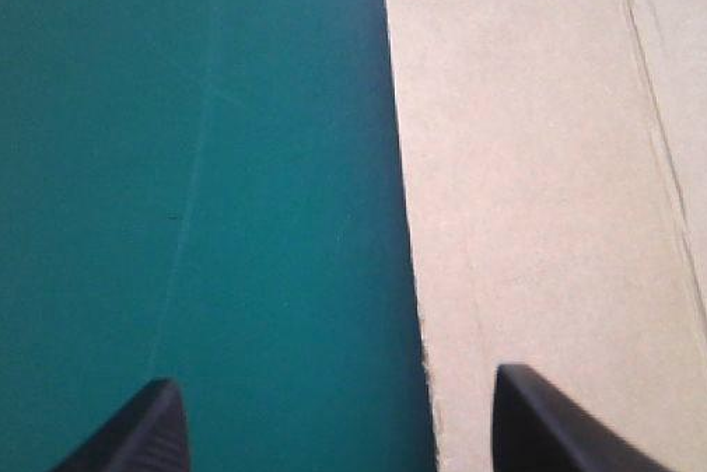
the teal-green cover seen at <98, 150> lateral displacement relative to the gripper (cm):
left 11
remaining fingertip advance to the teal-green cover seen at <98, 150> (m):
0.23
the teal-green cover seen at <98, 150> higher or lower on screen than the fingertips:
higher
